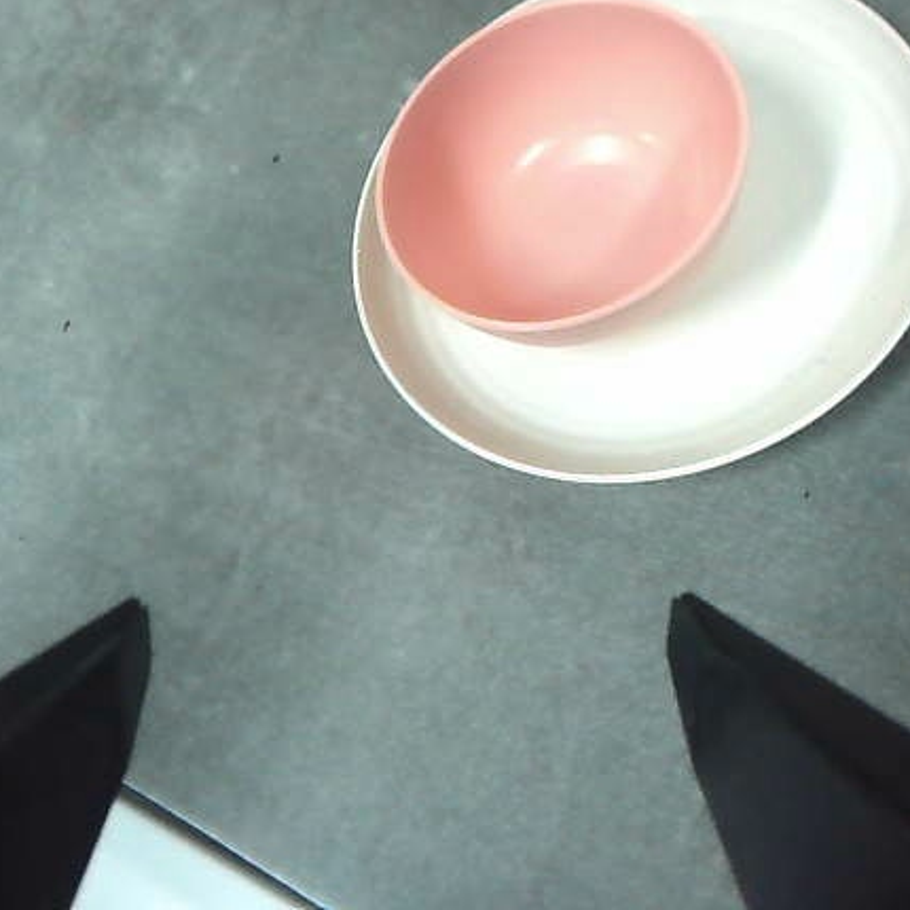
- Considering only the image, should the white plate at (699,375) be slid left or right to align with the gripper?
- left
- Which side should the gripper move toward to decrease its distance from the bowl at (563,164)?
- right
- For the gripper to move toward the bowl at (563,164), is the correct image-space direction up or down?
- up
- When the bowl at (563,164) is moved to the white plate at (699,375), is the motion up or down in the image?
- down
